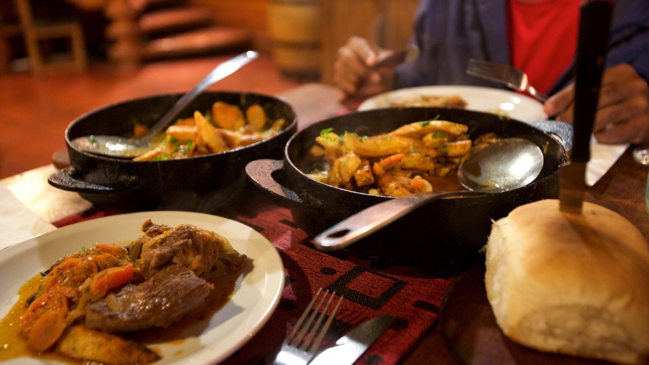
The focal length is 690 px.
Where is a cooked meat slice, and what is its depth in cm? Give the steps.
Location: (150, 302)
Endpoints: (85, 322), (208, 282)
Span in the image = sqrt((208 - 85)**2 + (322 - 282)**2) = 129 px
Actual span ~ 9.2 cm
Distance from the camera = focal length * actual span / span in the image = 690 * 9.2 / 129 = 49.2 cm
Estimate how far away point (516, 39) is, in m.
1.16
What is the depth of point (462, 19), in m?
1.20
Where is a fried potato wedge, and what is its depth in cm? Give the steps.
Location: (102, 346)
Endpoints: (59, 340), (159, 357)
Span in the image = sqrt((159 - 59)**2 + (357 - 340)**2) = 101 px
Actual span ~ 6.9 cm
Distance from the camera = focal length * actual span / span in the image = 690 * 6.9 / 101 = 47.1 cm
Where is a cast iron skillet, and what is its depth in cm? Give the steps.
Location: (425, 225)
Endpoints: (262, 188), (558, 188)
Span in the image = 558 - 262 = 296 px
Actual span ~ 23.9 cm
Distance from the camera = focal length * actual span / span in the image = 690 * 23.9 / 296 = 55.7 cm
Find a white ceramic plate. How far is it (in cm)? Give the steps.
Location: (471, 98)
Endpoints: (360, 103), (542, 106)
Span in the image = sqrt((542 - 360)**2 + (106 - 103)**2) = 182 px
Actual span ~ 24.8 cm
Distance from the camera = focal length * actual span / span in the image = 690 * 24.8 / 182 = 94.0 cm
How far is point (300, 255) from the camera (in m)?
0.61
